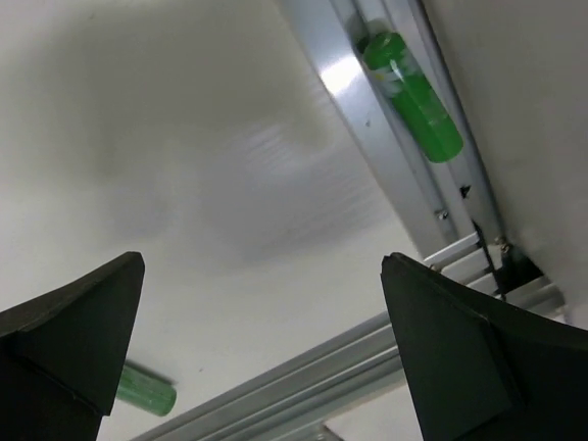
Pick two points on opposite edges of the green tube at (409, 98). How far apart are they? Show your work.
Physical span ≈ 2.0 cm
Endpoints: (395, 108), (431, 86)
Span in pixels = √((431 - 395)² + (108 - 86)²) = 42 px
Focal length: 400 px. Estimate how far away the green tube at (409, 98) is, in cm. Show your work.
Depth = focal length · physical span / span in pixels = 400 · 2.0 / 42 = 19.0 cm
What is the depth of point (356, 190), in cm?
20.0
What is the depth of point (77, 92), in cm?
15.2
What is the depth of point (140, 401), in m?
0.26
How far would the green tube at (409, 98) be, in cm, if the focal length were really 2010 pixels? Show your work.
Depth = focal length · physical span / span in pixels = 2010 · 2.0 / 42 = 95.7 cm
